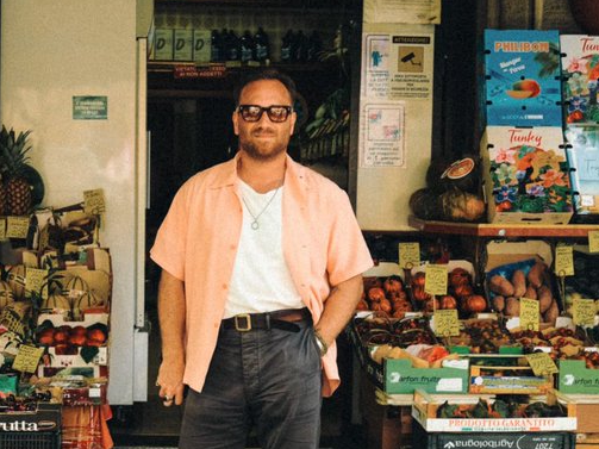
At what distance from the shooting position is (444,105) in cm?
664

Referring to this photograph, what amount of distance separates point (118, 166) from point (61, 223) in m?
0.46

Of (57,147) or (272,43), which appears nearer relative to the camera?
(57,147)

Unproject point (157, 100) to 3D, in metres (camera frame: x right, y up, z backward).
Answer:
(-1.26, 1.10, -10.54)

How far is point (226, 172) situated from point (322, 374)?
808mm

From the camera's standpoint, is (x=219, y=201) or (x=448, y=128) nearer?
(x=219, y=201)

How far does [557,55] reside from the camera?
6.24m

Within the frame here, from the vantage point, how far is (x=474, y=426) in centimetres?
456

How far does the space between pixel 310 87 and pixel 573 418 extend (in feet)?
17.8

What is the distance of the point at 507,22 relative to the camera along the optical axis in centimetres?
658

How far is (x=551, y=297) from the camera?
6089 millimetres

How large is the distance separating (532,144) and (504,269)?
0.65 meters

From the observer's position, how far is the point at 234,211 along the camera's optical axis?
13.3 feet

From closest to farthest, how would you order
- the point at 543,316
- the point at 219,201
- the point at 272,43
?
the point at 219,201 < the point at 543,316 < the point at 272,43

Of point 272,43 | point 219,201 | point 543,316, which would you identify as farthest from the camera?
point 272,43

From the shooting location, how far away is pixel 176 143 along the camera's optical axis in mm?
10759

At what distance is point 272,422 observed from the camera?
13.3ft

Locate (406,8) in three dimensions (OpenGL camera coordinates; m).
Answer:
(0.57, 1.16, -6.57)

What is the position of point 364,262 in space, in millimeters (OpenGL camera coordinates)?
(227, -135, -4176)

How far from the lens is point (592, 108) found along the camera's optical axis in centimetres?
621

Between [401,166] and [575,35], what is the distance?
1.11 meters

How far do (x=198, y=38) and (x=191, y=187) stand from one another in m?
5.75

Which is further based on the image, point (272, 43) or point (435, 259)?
point (272, 43)
